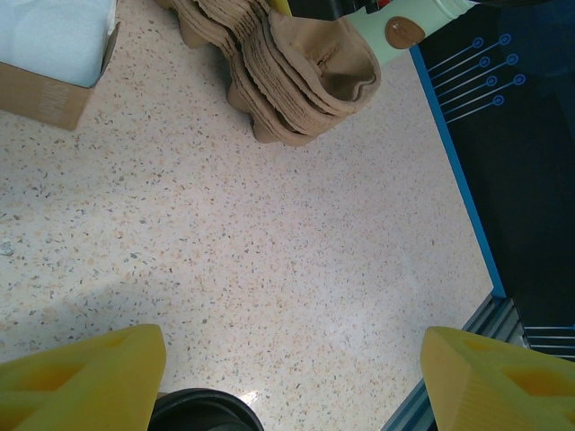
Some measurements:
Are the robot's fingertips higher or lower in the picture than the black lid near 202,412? higher
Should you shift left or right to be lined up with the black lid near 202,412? left
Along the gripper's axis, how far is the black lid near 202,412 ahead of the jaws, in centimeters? 3.2 cm
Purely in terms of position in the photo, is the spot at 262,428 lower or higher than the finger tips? lower
